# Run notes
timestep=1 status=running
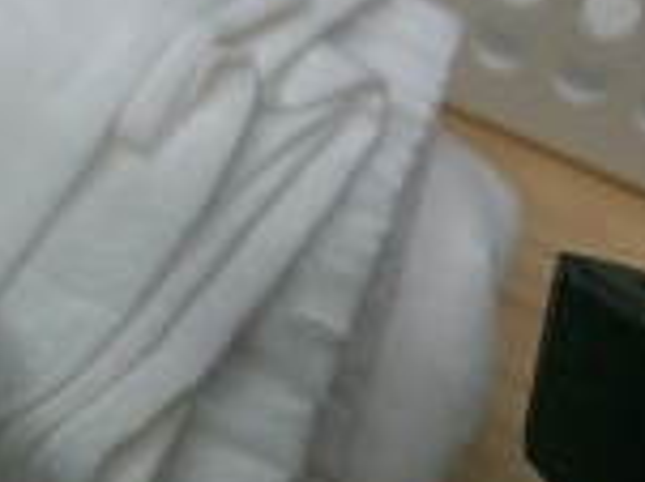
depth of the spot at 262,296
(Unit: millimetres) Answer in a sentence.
The spot at 262,296 sits about 83 mm away.

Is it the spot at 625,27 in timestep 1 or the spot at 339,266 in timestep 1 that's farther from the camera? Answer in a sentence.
The spot at 625,27 in timestep 1 sits farther back.

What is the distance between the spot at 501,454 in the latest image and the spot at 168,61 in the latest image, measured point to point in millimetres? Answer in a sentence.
I get 94 mm.

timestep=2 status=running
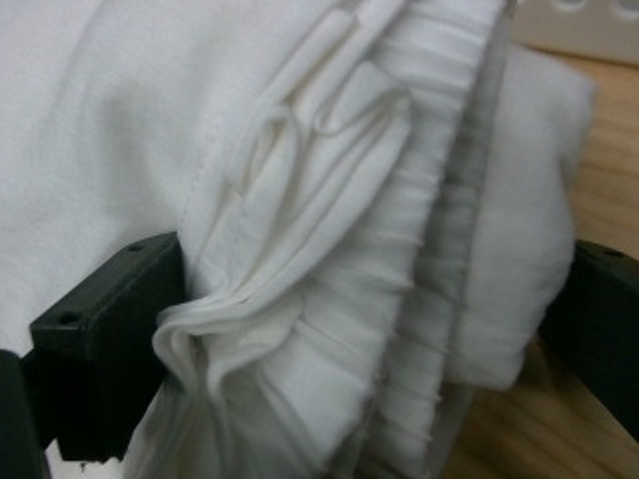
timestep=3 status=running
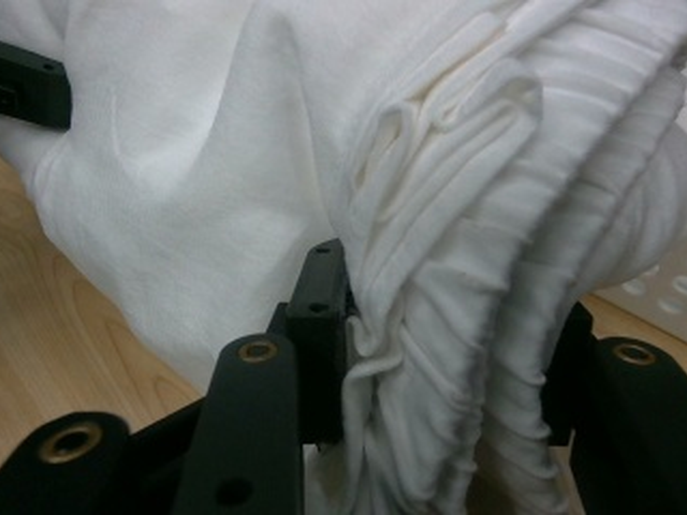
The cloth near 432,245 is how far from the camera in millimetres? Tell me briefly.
Maybe 66 mm.

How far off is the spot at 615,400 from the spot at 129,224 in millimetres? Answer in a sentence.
My estimate is 121 mm.

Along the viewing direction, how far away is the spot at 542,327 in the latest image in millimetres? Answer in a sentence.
The spot at 542,327 in the latest image sits about 67 mm away.

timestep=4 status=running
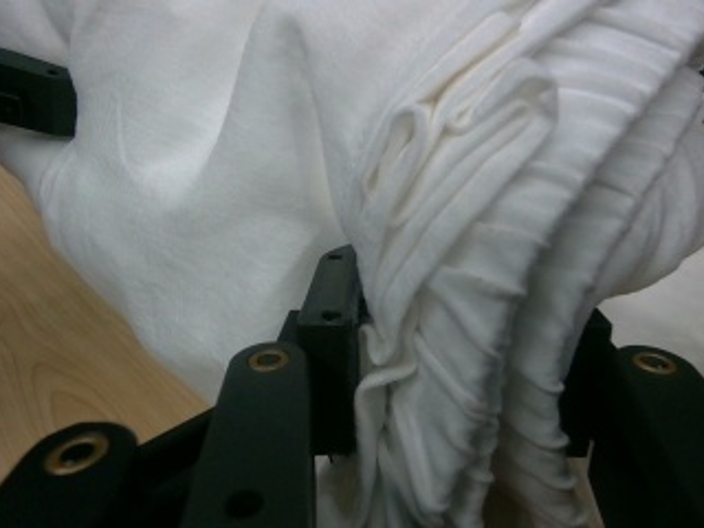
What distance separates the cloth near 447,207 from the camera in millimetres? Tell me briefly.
About 64 mm.

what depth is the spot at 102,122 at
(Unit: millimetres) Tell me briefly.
Roughly 141 mm from the viewpoint.

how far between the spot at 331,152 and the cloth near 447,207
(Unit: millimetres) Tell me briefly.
31 mm or so.

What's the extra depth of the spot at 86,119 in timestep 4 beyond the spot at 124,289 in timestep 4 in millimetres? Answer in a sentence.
It's 24 mm deeper.

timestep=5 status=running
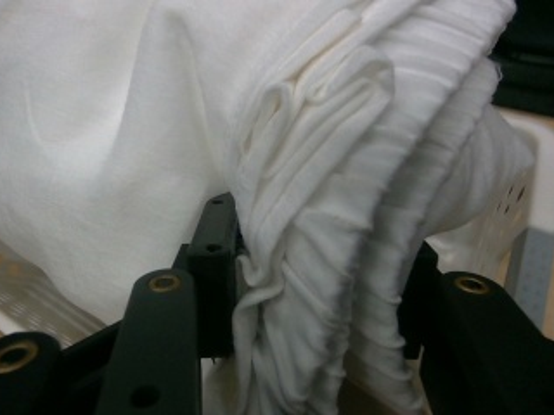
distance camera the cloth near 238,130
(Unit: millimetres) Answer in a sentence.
Its depth is about 82 mm.

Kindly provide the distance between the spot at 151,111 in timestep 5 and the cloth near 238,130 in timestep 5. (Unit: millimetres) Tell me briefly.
Around 30 mm.

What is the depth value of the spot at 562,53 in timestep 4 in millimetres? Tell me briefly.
Roughly 61 mm from the viewpoint.

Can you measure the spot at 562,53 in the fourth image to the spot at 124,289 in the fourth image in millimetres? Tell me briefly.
approx 113 mm

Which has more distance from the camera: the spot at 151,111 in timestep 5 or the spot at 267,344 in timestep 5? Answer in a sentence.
That would be the spot at 151,111 in timestep 5.

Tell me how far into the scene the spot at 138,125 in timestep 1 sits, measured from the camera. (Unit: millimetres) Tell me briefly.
Roughly 83 mm.

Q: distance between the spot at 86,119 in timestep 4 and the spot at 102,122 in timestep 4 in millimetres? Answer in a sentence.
My estimate is 14 mm.

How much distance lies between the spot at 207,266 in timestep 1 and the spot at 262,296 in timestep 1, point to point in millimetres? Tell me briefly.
About 6 mm.

